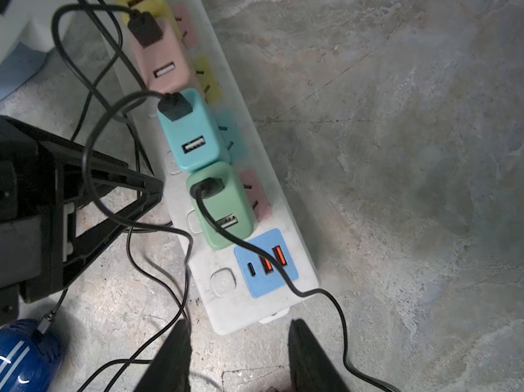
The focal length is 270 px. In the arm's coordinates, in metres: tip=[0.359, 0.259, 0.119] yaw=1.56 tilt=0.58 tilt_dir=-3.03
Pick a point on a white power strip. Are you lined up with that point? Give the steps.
White power strip: pixel (233, 309)
Where the gripper would land: (245, 278)
Error right in the picture ≈ -0.007 m
Error up in the picture ≈ -0.019 m
Picture right, in the arm's axes = (cos(yaw), sin(yaw)) = (cos(1.56), sin(1.56)) = (0.011, 1.000)
Picture up, in the arm's axes = (-sin(yaw), cos(yaw)) = (-1.000, 0.011)
Move = error right * picture right + error up * picture up = -0.007 * (0.011, 1.000) + (-0.019) * (-1.000, 0.011) = (0.019, -0.007) m
Target = tip + move = (0.359, 0.259) + (0.019, -0.007) = (0.378, 0.252) m
Length of the move = sqrt(0.019^2 + (-0.007)^2) = 0.02025 m
Lined up (within 0.02 m)? 0.02025 >= 0.02, so no
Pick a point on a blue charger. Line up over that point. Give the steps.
Blue charger: pixel (193, 137)
Where the gripper would land: (245, 278)
Error right in the picture ≈ -0.025 m
Error up in the picture ≈ 0.078 m
Picture right, in the arm's axes = (cos(yaw), sin(yaw)) = (cos(1.56), sin(1.56)) = (0.011, 1.000)
Picture up, in the arm's axes = (-sin(yaw), cos(yaw)) = (-1.000, 0.011)
Move = error right * picture right + error up * picture up = -0.025 * (0.011, 1.000) + 0.078 * (-1.000, 0.011) = (-0.078, -0.024) m
Target = tip + move = (0.359, 0.259) + (-0.078, -0.024) = (0.281, 0.235) m
Length of the move = sqrt((-0.078)^2 + (-0.024)^2) = 0.082 m
Lined up before moving (within 0.02 m)? 0.082 >= 0.02, so no
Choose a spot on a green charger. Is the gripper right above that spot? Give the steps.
Green charger: pixel (225, 200)
Where the gripper would land: (245, 278)
Error right in the picture ≈ -0.007 m
Error up in the picture ≈ 0.046 m
Picture right, in the arm's axes = (cos(yaw), sin(yaw)) = (cos(1.56), sin(1.56)) = (0.011, 1.000)
Picture up, in the arm's axes = (-sin(yaw), cos(yaw)) = (-1.000, 0.011)
Move = error right * picture right + error up * picture up = -0.007 * (0.011, 1.000) + 0.046 * (-1.000, 0.011) = (-0.046, -0.006) m
Target = tip + move = (0.359, 0.259) + (-0.046, -0.006) = (0.313, 0.253) m
Length of the move = sqrt((-0.046)^2 + (-0.006)^2) = 0.046 m
Lined up (within 0.02 m)? 0.046 >= 0.02, so no
